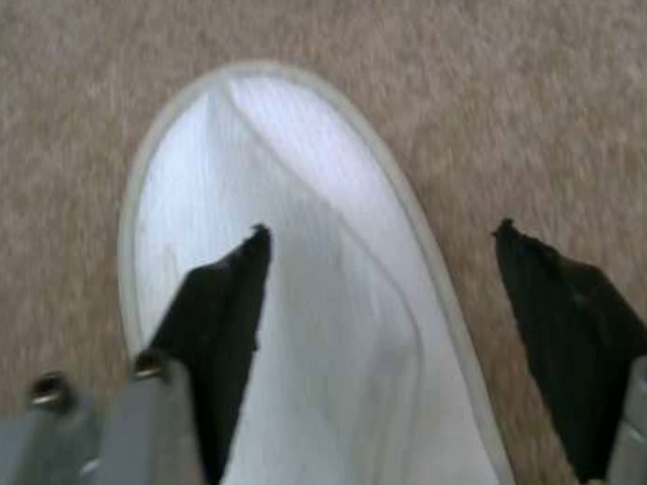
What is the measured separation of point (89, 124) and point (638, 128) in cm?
23.6

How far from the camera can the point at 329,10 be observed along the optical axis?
0.22 meters

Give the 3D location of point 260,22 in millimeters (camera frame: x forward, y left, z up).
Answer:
(220, 30, 79)

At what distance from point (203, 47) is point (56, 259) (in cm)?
9.6

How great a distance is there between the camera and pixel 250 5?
0.23 m

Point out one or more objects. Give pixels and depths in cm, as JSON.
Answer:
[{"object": "carpet", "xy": [483, 301], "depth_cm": 16.2}]

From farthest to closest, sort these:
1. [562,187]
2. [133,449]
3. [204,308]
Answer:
1. [562,187]
2. [204,308]
3. [133,449]

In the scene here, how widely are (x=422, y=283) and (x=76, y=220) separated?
14.5 centimetres

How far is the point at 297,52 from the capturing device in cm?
21.1

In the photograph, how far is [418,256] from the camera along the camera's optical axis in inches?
6.00

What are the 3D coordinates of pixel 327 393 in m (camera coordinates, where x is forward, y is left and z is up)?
(0.136, -0.001, -0.034)

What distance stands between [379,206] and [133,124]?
0.402ft

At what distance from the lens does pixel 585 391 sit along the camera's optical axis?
0.275 feet

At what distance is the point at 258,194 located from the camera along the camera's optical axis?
153 mm

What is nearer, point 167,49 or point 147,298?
point 147,298

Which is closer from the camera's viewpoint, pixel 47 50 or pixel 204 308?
pixel 204 308

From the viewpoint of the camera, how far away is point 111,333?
0.578ft

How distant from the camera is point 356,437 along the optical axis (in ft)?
0.43
